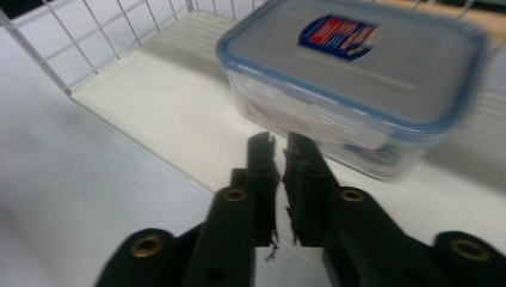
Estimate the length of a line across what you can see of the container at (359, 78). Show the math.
Physical size ≈ 11.6 cm
Edge pixels: (219, 59), (469, 110)
Size in pixels = √((469 - 219)² + (110 - 59)²) = 255 px
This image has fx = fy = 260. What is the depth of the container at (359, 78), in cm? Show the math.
Distance from the camera = focal length · physical size / size in pixels = 260 · 11.6 / 255 = 11.8 cm
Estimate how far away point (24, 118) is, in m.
0.222
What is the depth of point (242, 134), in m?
0.171
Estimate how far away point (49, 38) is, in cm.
30.6
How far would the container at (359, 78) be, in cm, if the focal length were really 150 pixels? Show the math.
Distance from the camera = focal length · physical size / size in pixels = 150 · 11.6 / 255 = 6.8 cm
